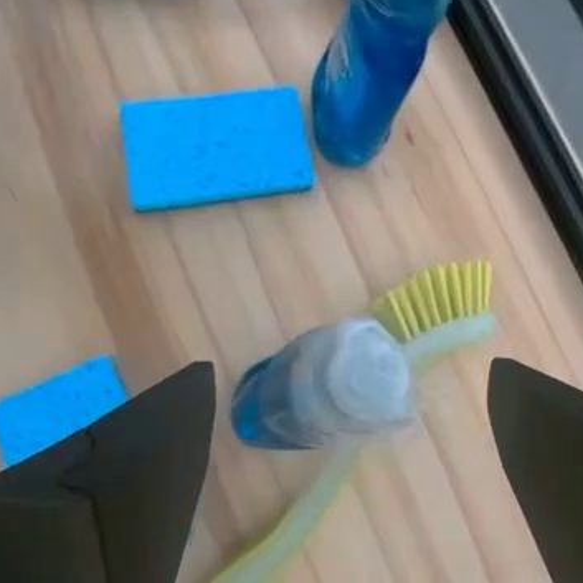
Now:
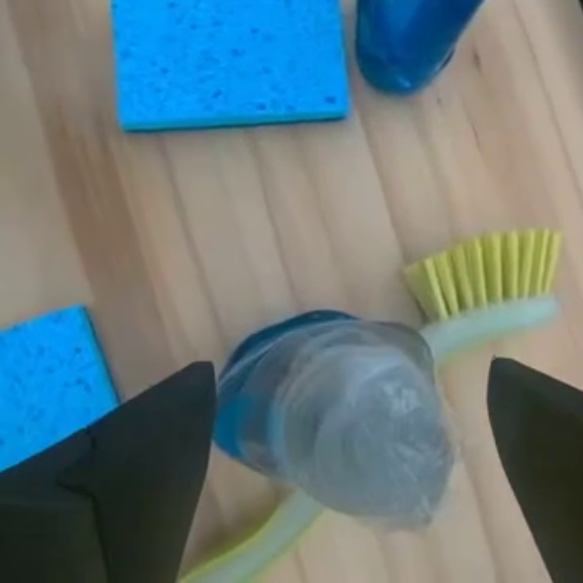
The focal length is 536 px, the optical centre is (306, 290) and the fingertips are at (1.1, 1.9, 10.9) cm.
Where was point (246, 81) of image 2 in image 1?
[231, 166]
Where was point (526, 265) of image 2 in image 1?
[467, 289]
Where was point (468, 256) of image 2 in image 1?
[421, 287]
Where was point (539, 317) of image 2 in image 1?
[483, 330]
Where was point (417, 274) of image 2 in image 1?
[382, 306]
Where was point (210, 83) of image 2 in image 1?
[203, 169]
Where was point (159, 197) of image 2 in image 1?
[166, 263]
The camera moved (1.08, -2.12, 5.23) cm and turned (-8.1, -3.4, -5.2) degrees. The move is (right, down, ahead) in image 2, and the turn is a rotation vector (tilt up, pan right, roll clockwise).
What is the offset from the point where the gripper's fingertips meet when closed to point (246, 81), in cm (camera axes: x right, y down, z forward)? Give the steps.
In image 1: (231, 166)
Lens distortion: small
Corrected for the turn = (231, 166) rotated by (8.1, 3.4, 5.2) degrees = (276, 79)
Shift in x = 276 - 246 = 30 px
Pixels from centre = 276 - 306 = -30 px
Depth = (focal length × move right - pixels from centre × move ahead) / shift = (536 × 1.08 - (-30) × 5.23) / 30 = (578.88 - (-156.9)) / 30 = 735.78 / 30 = 24.5 cm
Right of the camera = (x - centre x) × depth / focal length = (246 - 306) × 24.5 / 536 = -2.7 cm
Down from the camera = (y - centre y) × depth / focal length = (81 - 290) × 24.5 / 536 = -9.6 cm
Offset = (right, down, depth) - fingertips = (-2.7, -9.6, 24.5) - (1.1, 1.9, 10.9) = (-3.8, -11.5, 13.6) cm
Between the fingers? no
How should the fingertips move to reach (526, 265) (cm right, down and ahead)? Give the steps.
In image 1: (467, 289)
Lens distortion: small
Corrected for the turn = (467, 289) rotated by (8.1, 3.4, 5.2) degrees = (507, 229)
Shift in y = 229 - 265 = -36 px
Pixels from centre = 229 - 290 = -61 px
Depth = (focal length × move down - pixels from centre × move ahead) / shift = (536 × (-2.12) - (-61) × 5.23) / (-36) = (-1136.32 - (-319.03)) / (-36) = -817.29 / (-36) = 22.7 cm
Right of the camera = (x - centre x) × depth / focal length = (526 - 306) × 22.7 / 536 = 9.3 cm
Down from the camera = (y - centre y) × depth / focal length = (265 - 290) × 22.7 / 536 = -1.1 cm
Offset = (right, down, depth) - fingertips = (9.3, -1.1, 22.7) - (1.1, 1.9, 10.9) = (8.2, -3.0, 11.8) cm
Between the fingers? no
